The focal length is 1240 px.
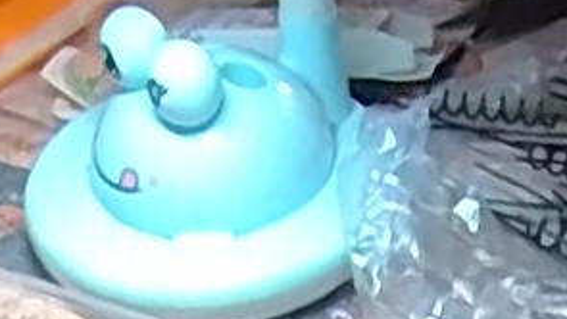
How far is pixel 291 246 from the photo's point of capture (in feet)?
1.487

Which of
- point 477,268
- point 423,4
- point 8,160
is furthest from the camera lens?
point 423,4

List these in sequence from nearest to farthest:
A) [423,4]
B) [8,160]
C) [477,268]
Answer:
[477,268], [8,160], [423,4]

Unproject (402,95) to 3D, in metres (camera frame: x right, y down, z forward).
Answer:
(0.052, -0.029, 0.550)

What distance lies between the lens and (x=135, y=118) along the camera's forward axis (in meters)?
0.462

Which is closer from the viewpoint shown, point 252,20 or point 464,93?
point 464,93

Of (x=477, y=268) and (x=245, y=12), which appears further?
(x=245, y=12)

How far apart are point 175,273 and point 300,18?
0.113 meters

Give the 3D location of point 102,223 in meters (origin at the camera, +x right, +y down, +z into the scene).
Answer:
(-0.069, 0.025, 0.470)

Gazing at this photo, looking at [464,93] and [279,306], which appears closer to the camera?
[279,306]

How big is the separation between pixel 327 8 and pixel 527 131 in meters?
0.098

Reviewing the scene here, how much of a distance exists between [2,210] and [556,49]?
26.1 cm

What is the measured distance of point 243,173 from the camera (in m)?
0.456

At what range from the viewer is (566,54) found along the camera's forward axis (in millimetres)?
567

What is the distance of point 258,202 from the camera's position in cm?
45.6

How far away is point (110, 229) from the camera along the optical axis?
0.468m

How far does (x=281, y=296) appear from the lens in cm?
45.4

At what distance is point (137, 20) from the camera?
46.3 centimetres

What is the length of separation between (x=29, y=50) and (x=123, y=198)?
195mm

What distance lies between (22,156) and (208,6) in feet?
0.434

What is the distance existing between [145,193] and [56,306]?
0.054 metres

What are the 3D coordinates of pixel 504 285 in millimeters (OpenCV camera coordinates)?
(76, 43, 435)

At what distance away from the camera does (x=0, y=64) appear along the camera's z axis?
625 millimetres
